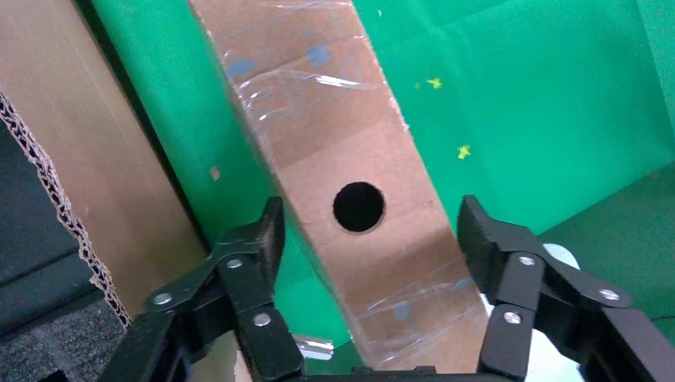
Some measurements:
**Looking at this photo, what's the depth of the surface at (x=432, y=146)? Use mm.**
Roughly 402 mm from the viewpoint.

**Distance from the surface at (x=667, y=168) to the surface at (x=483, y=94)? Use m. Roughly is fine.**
About 0.29 m apart.

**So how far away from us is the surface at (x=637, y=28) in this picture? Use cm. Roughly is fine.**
It's roughly 44 cm from the lens.

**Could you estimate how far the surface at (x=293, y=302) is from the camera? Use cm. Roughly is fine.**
About 38 cm.

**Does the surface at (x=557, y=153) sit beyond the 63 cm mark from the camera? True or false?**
false

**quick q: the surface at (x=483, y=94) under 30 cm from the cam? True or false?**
false

